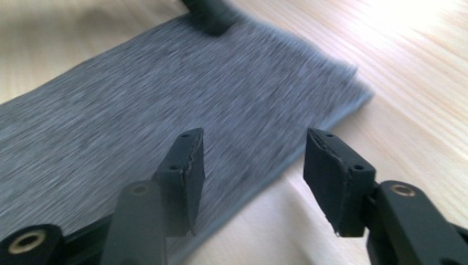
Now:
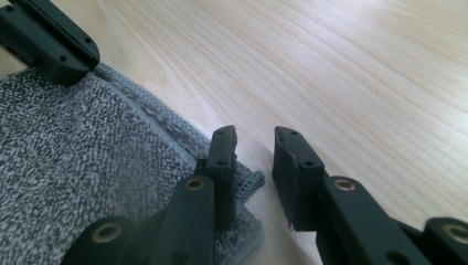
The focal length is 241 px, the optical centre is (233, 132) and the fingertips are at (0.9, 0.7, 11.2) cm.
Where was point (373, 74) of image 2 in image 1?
[442, 59]
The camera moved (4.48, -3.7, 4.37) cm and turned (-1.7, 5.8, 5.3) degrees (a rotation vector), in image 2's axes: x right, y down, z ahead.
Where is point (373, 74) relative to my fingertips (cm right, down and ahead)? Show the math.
Match in image 1: (442, 59)
Lens distortion: small
Without the rotation = (442, 59) rotated by (1.7, -5.8, -5.3) degrees = (397, 40)
Disparity in y = 40 - 74 = -34 px
Pixels from centre = 40 - 132 = -92 px
Depth = (focal length * move down - pixels from centre * move ahead) / disparity = (241 * (-3.7) - (-92) * 4.37) / (-34) = (-891.7 - (-402.04)) / (-34) = -489.66 / (-34) = 14.4 cm
Right of the camera = (x - centre x) * depth / focal length = (373 - 233) * 14.4 / 241 = 8.4 cm
Down from the camera = (y - centre y) * depth / focal length = (74 - 132) * 14.4 / 241 = -3.5 cm
From the fingertips = (right, down, depth) - fingertips = (8.4, -3.5, 14.4) - (0.9, 0.7, 11.2) = (7.5, -4.2, 3.2) cm
Is that point where the fingertips would close? no
